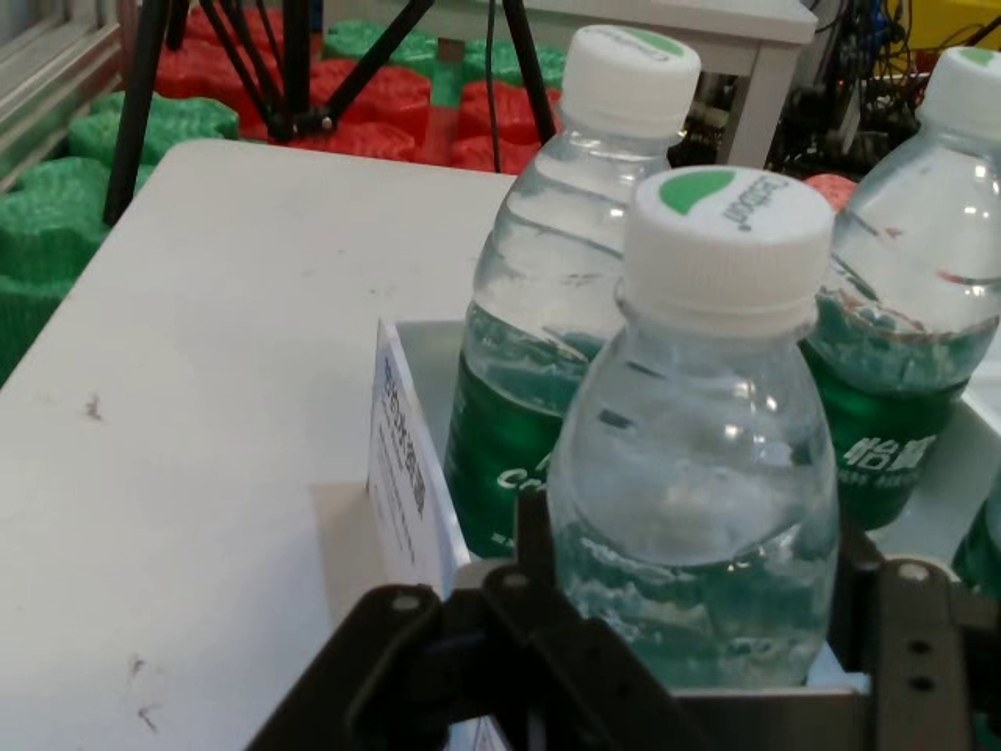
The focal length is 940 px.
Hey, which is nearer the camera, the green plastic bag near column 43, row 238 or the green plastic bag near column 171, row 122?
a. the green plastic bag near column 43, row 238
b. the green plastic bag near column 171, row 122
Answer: a
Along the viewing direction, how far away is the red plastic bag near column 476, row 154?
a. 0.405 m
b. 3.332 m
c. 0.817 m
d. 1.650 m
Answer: c
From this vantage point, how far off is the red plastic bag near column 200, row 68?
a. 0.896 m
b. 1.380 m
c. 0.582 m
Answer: a
